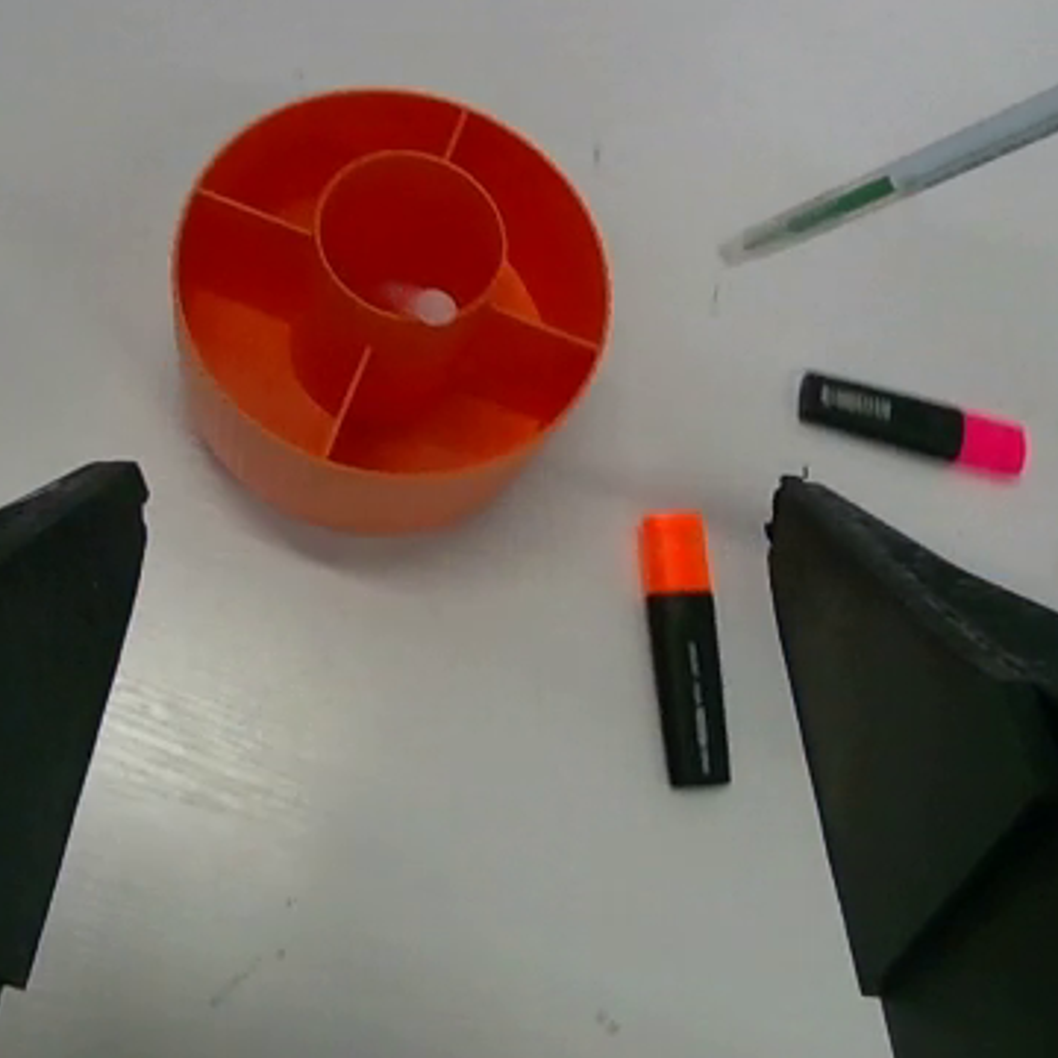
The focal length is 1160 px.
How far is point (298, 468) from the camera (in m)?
0.37
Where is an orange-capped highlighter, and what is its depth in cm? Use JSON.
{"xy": [677, 580], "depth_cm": 45.3}
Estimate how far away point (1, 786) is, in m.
0.11
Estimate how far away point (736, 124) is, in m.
0.57
